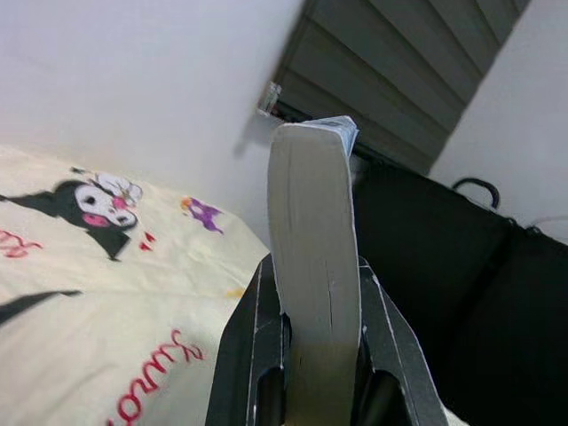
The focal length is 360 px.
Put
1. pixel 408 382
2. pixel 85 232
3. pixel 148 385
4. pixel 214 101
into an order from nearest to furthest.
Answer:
pixel 408 382 → pixel 148 385 → pixel 85 232 → pixel 214 101

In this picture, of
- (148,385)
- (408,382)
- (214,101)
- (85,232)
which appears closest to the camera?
(408,382)

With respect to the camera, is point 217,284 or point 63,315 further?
point 217,284

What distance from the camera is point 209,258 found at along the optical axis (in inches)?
28.24

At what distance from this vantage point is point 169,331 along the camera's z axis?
373 mm

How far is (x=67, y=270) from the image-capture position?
1.603 ft

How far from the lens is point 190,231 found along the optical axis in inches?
30.55

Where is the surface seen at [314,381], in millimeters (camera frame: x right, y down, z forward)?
(6, 34, 71)

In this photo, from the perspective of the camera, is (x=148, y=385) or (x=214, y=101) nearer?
(x=148, y=385)

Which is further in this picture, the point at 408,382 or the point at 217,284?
the point at 217,284

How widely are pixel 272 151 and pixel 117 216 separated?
0.677 meters

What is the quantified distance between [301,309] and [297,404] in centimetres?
2.0

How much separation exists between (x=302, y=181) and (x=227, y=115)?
835 mm

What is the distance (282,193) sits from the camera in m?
0.071

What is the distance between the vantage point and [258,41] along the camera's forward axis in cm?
84.0

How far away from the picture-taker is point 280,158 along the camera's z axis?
0.071 m

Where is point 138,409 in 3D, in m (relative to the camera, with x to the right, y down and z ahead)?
(-0.119, 0.162, 0.293)

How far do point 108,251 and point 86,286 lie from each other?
0.107 meters

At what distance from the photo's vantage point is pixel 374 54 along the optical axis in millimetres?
971

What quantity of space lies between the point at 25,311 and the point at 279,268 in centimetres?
34.1

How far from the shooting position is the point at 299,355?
7.1 cm

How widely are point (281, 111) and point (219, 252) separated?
0.389 metres

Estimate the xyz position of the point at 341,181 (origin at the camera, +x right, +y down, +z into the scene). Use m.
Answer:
(0.011, -0.006, 0.069)
